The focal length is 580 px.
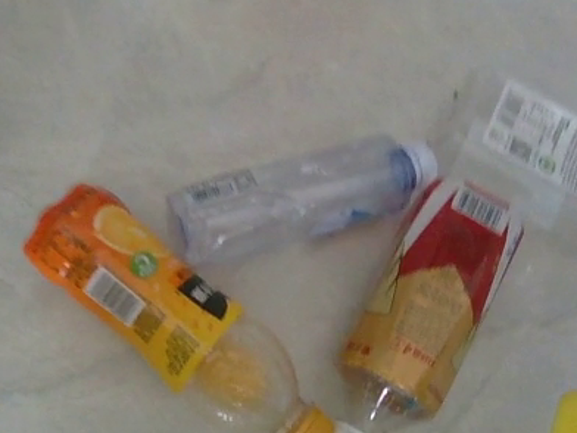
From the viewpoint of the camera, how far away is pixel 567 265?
433mm

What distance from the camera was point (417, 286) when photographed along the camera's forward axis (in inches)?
13.41

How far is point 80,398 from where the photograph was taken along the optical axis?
34.5cm

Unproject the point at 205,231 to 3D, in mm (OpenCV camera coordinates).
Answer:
(-51, 9, 348)

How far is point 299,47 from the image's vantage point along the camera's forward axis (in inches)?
18.19

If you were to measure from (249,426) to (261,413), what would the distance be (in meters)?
0.015

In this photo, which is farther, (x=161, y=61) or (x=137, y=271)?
(x=161, y=61)

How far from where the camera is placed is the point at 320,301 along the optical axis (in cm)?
39.2

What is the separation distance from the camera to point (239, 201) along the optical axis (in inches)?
13.83

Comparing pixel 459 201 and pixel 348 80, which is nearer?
pixel 459 201

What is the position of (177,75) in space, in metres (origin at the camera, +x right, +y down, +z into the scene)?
(-0.085, -0.107, 0.435)

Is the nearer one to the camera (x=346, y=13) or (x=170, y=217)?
(x=170, y=217)

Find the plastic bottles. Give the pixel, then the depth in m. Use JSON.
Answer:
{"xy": [155, 314], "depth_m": 0.313}

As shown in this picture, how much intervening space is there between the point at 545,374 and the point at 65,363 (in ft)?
1.037

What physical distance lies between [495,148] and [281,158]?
0.147m

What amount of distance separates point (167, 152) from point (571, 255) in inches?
12.07

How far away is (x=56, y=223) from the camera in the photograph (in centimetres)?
31.6

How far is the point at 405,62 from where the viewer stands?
47.4cm
